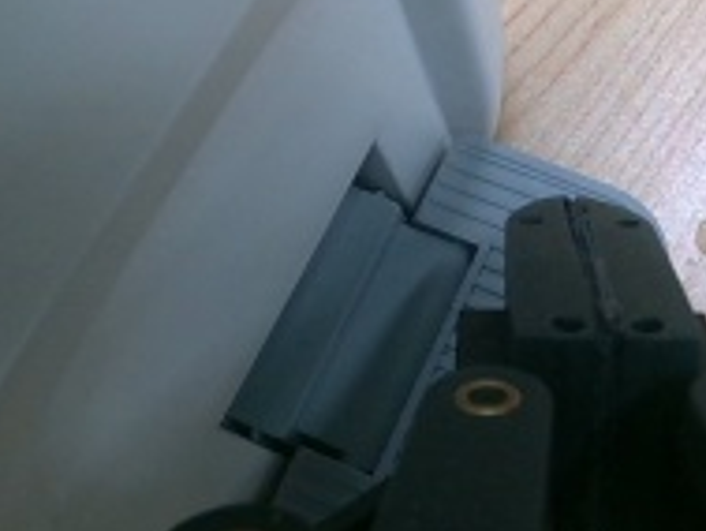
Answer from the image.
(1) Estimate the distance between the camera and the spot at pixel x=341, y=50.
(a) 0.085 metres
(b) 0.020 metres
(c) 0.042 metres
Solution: a
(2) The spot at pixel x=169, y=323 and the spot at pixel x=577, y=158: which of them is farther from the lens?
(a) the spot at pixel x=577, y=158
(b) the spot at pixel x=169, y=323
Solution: a
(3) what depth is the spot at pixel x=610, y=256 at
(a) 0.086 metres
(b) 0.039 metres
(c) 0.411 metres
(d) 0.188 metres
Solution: a
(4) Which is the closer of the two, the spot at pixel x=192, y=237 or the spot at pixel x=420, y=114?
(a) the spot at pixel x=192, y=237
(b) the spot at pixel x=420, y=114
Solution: a
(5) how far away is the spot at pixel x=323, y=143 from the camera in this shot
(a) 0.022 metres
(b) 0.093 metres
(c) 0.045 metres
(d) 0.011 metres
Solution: b
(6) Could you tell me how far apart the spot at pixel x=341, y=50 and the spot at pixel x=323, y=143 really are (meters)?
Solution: 0.012 metres
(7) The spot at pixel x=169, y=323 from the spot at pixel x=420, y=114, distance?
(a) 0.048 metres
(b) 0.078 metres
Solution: a
